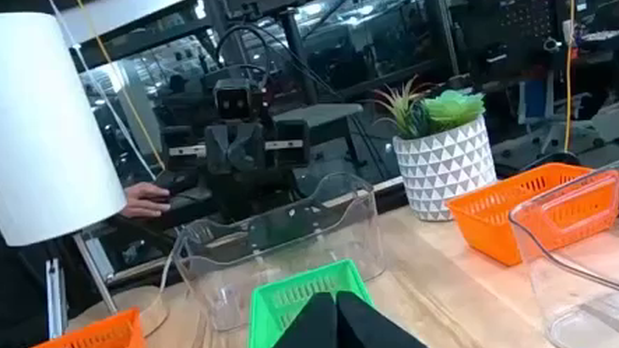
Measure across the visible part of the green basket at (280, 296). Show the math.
Physical size ≈ 12.0 cm
Edges: (249, 331), (358, 271)
Size in pixels = √((358 - 249)² + (331 - 271)²) = 124 px
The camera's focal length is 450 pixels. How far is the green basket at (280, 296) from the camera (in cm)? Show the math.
Distance = focal length × physical size / size in pixels = 450 × 12.0 / 124 = 43.5 cm
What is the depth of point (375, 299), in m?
0.509
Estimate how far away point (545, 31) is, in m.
2.233
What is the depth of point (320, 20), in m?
3.478
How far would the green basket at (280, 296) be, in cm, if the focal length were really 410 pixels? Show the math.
Distance = focal length × physical size / size in pixels = 410 × 12.0 / 124 = 39.7 cm
